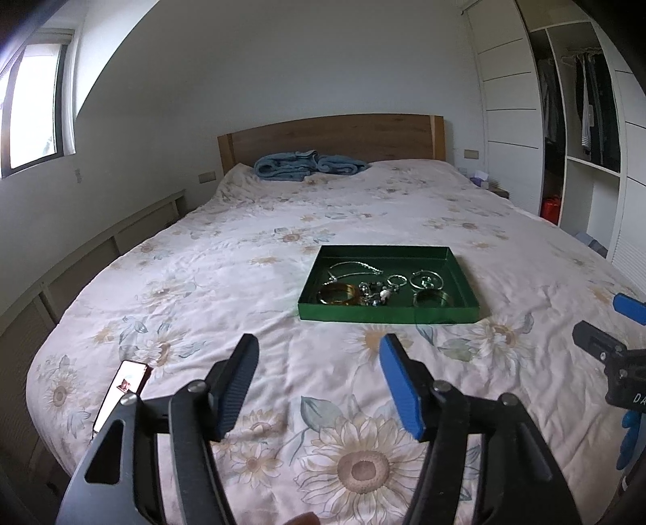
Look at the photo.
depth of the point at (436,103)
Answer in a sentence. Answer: The distance between the lens and the point at (436,103) is 156.9 centimeters.
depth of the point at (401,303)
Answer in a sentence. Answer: The distance between the lens and the point at (401,303) is 41.4 centimeters.
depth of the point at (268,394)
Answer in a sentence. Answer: The distance between the lens and the point at (268,394) is 28.4 centimeters.
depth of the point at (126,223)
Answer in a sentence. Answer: The distance between the lens and the point at (126,223) is 124.7 centimeters.
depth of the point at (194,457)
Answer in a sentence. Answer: The distance between the lens and the point at (194,457) is 4.4 centimeters.
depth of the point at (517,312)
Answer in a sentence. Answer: The distance between the lens and the point at (517,312) is 33.0 centimeters.
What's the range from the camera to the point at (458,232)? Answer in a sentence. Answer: The distance between the lens and the point at (458,232) is 64.8 centimeters.
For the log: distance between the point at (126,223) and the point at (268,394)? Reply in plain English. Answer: Straight-line distance, the point at (126,223) to the point at (268,394): 162.2 centimeters.
